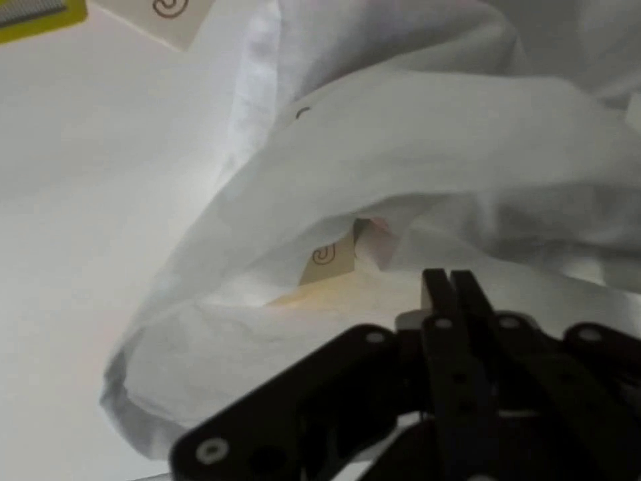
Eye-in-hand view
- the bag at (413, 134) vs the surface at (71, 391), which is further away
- It would be the surface at (71, 391).
